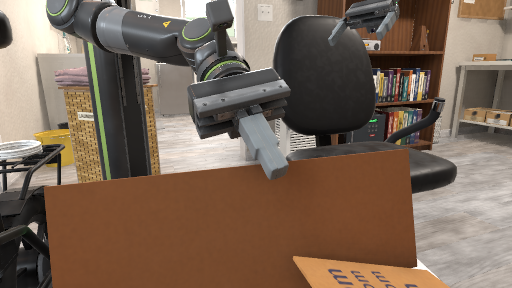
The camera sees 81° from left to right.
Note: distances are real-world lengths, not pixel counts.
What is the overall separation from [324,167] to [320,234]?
0.085m

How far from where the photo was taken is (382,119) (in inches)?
95.32

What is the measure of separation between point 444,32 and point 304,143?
59.62 inches

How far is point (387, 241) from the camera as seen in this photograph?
16.03 inches

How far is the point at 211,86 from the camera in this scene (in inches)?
13.18

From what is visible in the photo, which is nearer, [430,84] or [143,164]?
[143,164]

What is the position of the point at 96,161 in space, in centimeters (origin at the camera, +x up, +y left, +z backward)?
(-9.1, 83.0, -155.4)

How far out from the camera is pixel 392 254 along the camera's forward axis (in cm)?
40.9

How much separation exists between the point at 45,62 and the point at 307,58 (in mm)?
2935

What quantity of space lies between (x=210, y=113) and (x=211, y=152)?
8.068 ft

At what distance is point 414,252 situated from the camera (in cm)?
41.9

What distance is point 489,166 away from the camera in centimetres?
225.8

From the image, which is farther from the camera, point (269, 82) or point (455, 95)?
point (455, 95)

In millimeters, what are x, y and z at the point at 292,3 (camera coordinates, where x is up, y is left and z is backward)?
(1089, -283, -2314)

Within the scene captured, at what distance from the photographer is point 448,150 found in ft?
8.867

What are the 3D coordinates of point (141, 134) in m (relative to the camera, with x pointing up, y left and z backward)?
(0.033, 0.401, -1.046)

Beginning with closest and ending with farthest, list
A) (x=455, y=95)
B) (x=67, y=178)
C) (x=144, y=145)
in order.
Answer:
1. (x=144, y=145)
2. (x=67, y=178)
3. (x=455, y=95)

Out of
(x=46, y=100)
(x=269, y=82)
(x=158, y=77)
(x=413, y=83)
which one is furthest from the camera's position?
(x=158, y=77)

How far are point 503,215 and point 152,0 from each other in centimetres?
516.6

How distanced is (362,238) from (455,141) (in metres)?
3.231

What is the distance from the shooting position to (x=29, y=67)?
2.638 metres

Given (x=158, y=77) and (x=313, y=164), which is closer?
(x=313, y=164)

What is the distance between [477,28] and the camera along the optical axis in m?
3.055
